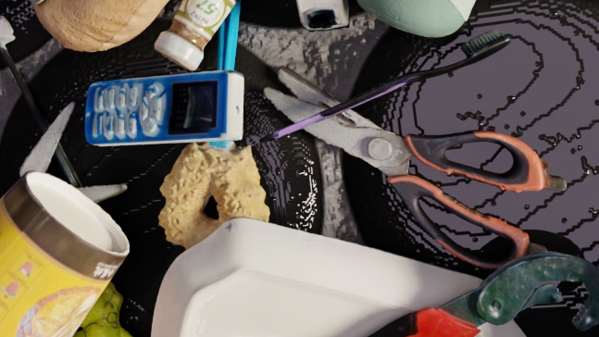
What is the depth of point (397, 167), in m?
0.597
